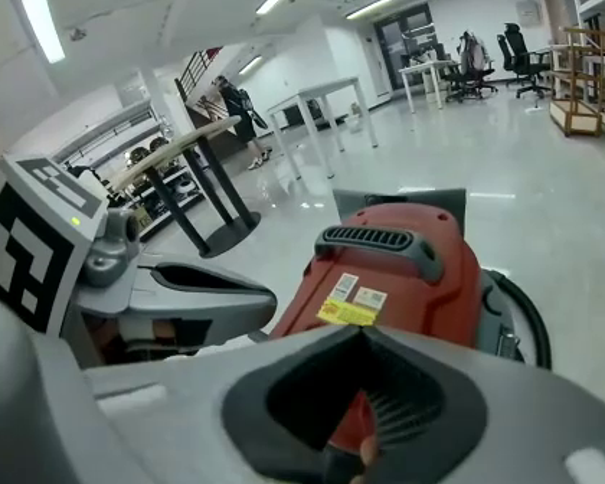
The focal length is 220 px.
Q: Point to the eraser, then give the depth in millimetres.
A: I don't see an eraser.
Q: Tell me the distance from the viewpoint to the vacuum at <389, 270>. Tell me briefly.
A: Looks like 195 mm.
